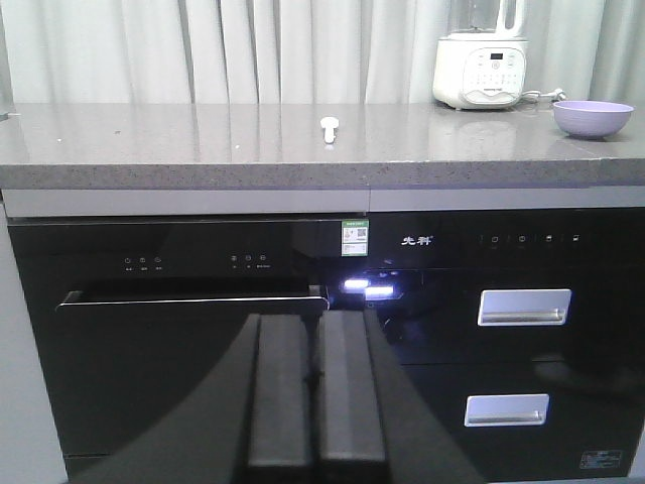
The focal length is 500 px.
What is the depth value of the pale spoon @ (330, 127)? About 972 millimeters
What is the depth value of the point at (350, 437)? About 74 millimeters
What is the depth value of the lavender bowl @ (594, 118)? About 887 millimeters
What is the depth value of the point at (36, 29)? About 1304 millimeters
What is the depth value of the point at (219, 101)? About 1378 millimeters
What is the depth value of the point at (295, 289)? About 867 millimeters
